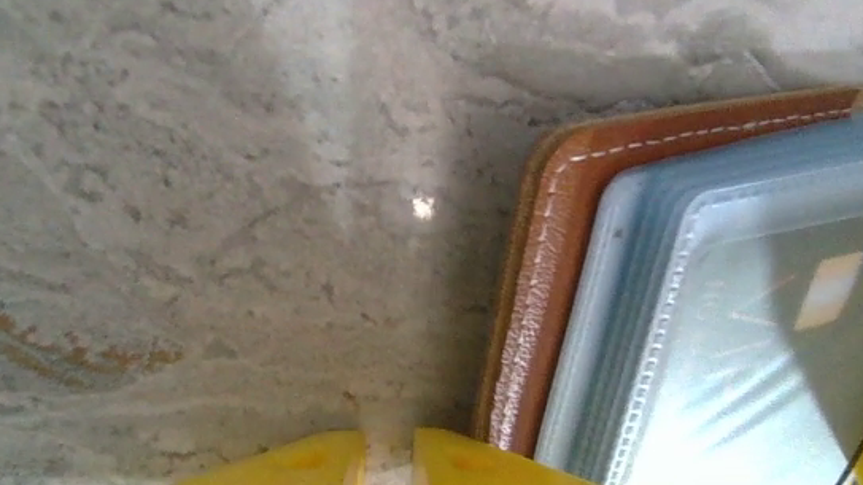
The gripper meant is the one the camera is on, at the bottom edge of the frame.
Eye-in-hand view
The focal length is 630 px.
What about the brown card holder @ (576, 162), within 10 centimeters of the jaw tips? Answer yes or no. yes
